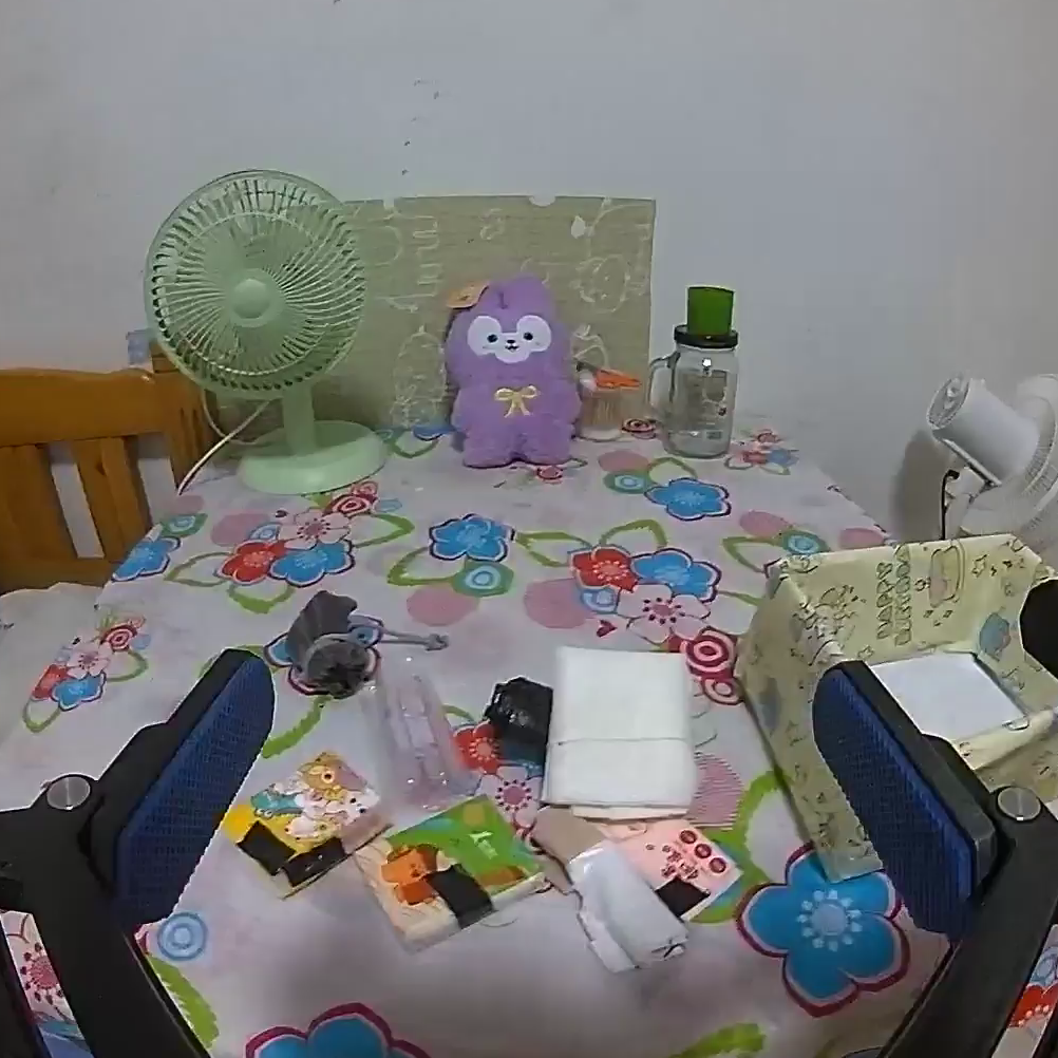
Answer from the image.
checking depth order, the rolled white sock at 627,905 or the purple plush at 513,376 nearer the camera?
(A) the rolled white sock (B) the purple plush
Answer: A
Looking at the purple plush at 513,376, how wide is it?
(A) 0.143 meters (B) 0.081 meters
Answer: A
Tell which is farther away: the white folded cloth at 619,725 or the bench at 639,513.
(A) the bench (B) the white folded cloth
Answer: A
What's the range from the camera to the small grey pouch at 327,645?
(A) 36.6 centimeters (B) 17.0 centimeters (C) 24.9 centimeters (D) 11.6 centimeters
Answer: A
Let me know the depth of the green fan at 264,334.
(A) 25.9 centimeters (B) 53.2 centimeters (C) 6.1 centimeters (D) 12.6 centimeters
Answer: B
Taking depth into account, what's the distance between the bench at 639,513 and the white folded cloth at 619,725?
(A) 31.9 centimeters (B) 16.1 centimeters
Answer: A
